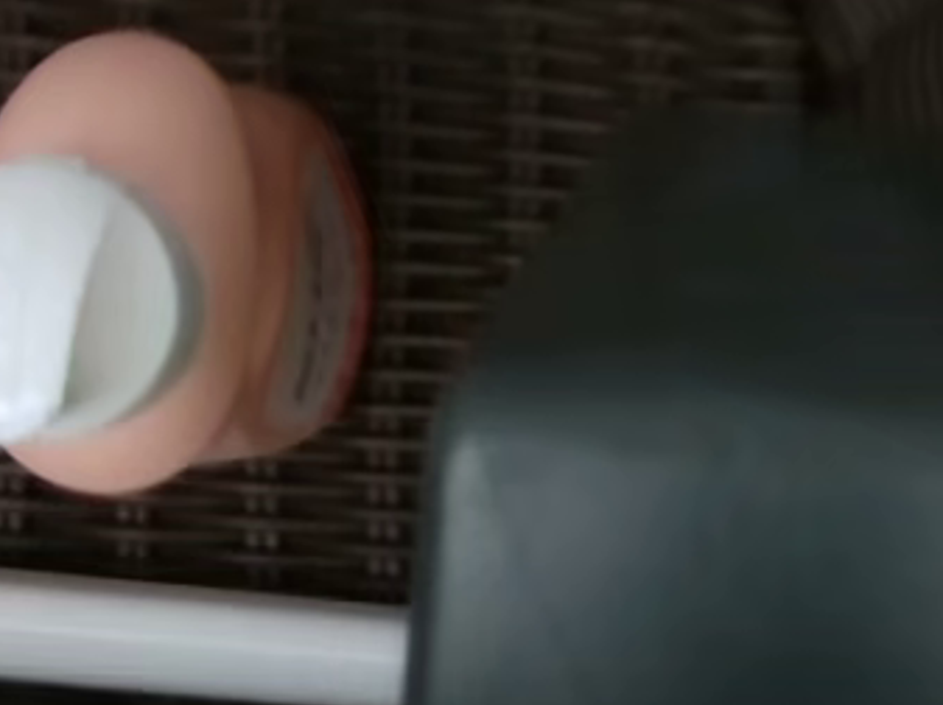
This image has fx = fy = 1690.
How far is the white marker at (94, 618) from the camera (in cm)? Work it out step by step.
Real size ~ 1.6 cm
Endpoints: (88, 686), (98, 580)
Size in pixels = sqrt((98 - 88)**2 + (686 - 580)**2) = 106 px
Depth = focal length * real size / size in pixels = 1690 * 1.6 / 106 = 25.5 cm
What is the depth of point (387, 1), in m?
0.279
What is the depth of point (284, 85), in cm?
27.8
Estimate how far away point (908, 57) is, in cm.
25.7
